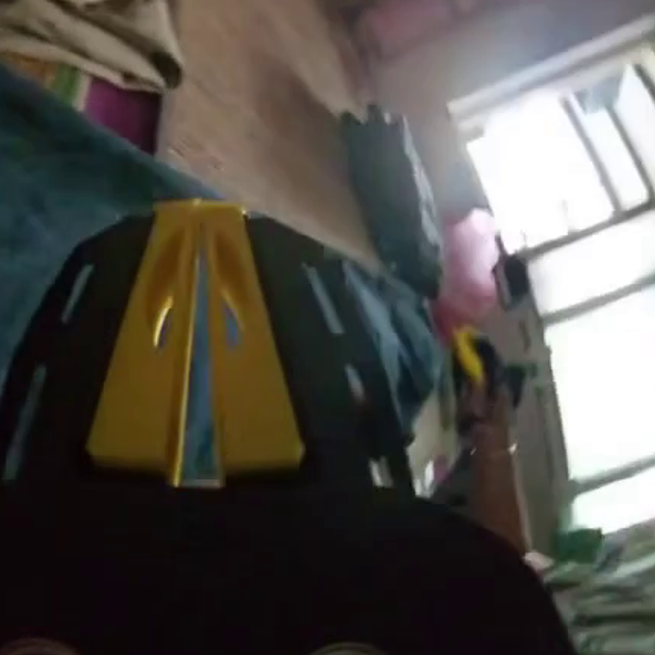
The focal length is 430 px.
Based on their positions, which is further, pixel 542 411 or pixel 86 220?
pixel 542 411

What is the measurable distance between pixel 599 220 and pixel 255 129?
6.201ft

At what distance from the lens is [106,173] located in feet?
0.87

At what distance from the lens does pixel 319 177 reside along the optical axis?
78.4cm

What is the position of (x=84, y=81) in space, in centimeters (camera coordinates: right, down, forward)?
(-19.1, -19.1, 26.6)

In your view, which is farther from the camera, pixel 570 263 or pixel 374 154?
pixel 570 263

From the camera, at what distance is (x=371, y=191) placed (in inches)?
39.09

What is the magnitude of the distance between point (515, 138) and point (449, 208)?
562mm

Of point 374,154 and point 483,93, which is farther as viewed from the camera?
point 483,93

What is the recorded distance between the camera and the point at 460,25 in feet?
6.14

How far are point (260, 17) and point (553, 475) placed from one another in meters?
2.07

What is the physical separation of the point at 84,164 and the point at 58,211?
4.6 cm

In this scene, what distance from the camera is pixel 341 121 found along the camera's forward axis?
40.90 inches

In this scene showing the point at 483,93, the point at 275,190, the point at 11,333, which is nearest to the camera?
the point at 11,333

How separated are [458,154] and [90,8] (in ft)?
6.55

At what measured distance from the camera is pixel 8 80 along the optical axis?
0.18 m

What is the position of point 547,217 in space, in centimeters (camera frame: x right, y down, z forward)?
(109.6, -45.9, 199.2)

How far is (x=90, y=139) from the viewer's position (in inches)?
9.86

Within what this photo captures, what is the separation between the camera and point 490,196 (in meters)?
2.06

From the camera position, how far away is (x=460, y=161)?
196.2 centimetres

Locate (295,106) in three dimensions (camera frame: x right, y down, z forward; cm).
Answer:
(-4.9, -42.1, 76.0)

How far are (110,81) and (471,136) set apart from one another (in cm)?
204.8

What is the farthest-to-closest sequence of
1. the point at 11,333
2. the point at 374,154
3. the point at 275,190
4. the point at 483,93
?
1. the point at 483,93
2. the point at 374,154
3. the point at 275,190
4. the point at 11,333
